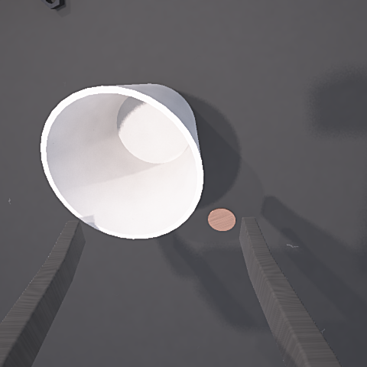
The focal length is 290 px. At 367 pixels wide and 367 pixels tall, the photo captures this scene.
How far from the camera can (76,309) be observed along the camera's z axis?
14.21 inches

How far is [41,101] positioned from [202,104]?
0.421ft

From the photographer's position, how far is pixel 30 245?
1.038 ft

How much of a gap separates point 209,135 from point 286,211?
3.56 inches

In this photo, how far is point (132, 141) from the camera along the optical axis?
22.9cm

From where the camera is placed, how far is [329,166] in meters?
0.217

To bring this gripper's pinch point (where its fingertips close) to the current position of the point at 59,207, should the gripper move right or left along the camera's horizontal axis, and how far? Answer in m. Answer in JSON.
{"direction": "left", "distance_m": 0.108}

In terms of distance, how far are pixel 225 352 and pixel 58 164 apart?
1.004 ft

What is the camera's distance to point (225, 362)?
1.183 feet

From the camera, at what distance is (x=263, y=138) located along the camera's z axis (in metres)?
0.215

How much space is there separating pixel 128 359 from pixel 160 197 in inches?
12.12

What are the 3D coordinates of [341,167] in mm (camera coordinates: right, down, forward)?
(115, -12, 216)

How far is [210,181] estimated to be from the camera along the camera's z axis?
0.240 m

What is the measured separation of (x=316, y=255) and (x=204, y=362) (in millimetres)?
215

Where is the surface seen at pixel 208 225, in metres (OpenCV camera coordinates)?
(0.022, 0.037, 0.262)

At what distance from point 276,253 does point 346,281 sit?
6.7 centimetres

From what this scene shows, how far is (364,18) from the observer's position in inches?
6.72

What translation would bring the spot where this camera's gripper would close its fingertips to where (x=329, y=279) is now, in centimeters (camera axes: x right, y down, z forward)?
(14.6, 5.9, 9.3)

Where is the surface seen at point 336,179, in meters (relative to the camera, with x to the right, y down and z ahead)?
(0.114, -0.003, 0.221)

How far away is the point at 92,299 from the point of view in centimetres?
34.5
